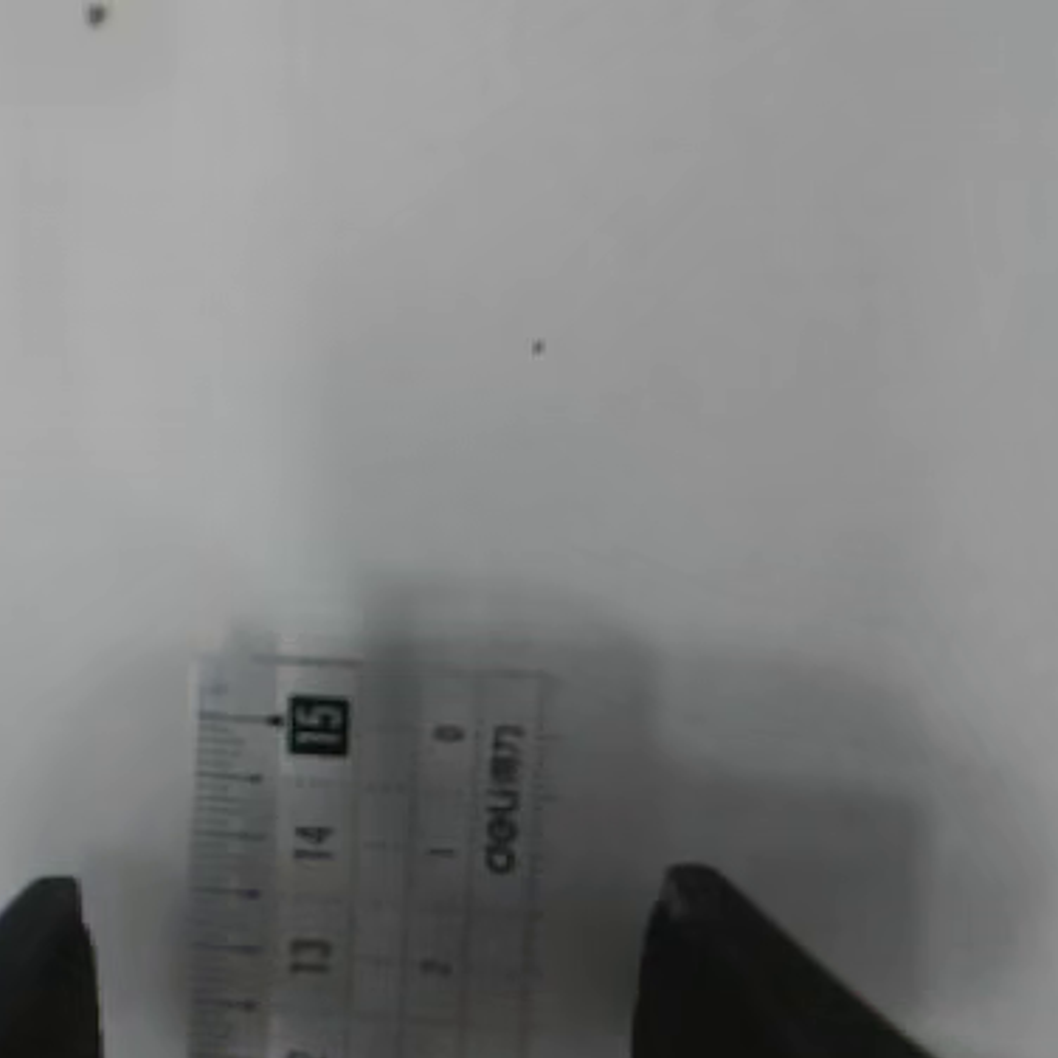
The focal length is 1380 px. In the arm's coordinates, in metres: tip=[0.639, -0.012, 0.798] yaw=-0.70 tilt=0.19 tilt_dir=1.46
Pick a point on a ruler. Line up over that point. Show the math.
Ruler: at (370, 929)
Spot straight below the gripper: (361, 898)
Error right in the picture: about 0.001 m
Error up in the picture: about -0.003 m
Picture right, in the arm's axes = (cos(yaw), sin(yaw)) = (cos(-0.70), sin(-0.70)) = (0.765, -0.644)
Picture up, in the arm's axes = (-sin(yaw), cos(yaw)) = (0.644, 0.765)
Move = error right * picture right + error up * picture up = 0.001 * (0.765, -0.644) + (-0.003) * (0.644, 0.765) = (-0.001, -0.003) m
Target = tip + move = (0.639, -0.012) + (-0.001, -0.003) = (0.638, -0.015) m
Distance to move = sqrt((-0.001)^2 + (-0.003)^2) = 0.003 m
Lined up to begin with (within 0.02 m)? 0.003 < 0.02, so yes
